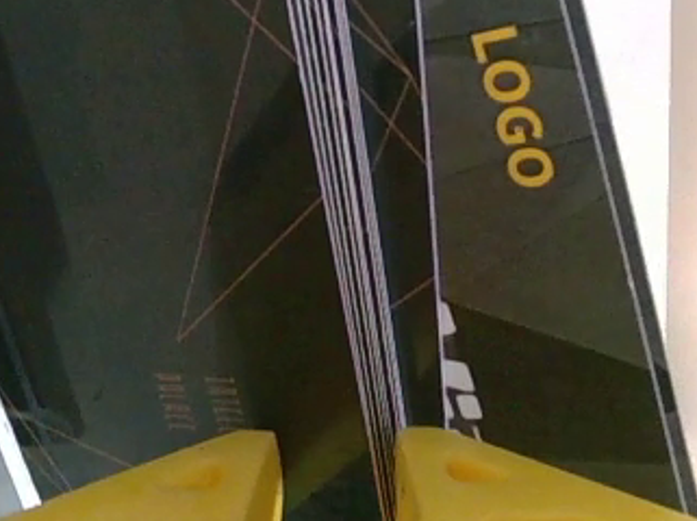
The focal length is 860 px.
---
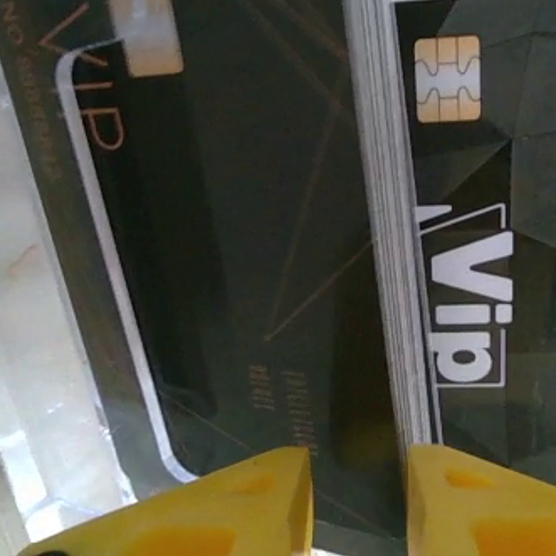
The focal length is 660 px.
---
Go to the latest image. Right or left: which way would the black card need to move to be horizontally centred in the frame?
left
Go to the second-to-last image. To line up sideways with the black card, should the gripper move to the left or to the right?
left
